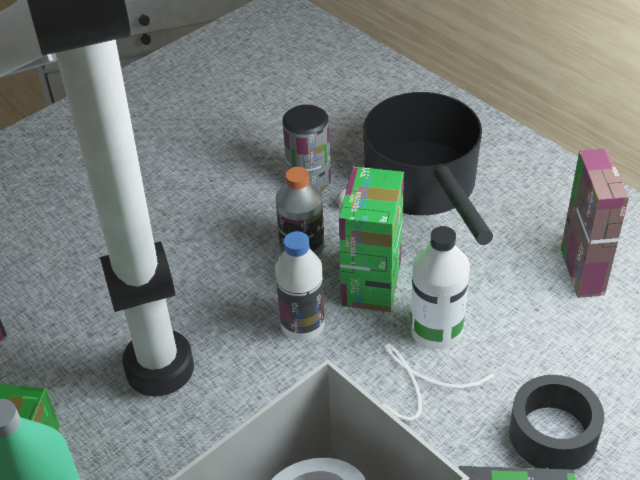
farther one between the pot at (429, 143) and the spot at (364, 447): pot at (429, 143)
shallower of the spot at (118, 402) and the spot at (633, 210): spot at (118, 402)
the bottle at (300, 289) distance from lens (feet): 4
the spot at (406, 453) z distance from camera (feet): 3
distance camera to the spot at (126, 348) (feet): 4
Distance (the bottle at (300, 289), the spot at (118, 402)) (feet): 1
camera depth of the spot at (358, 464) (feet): 4
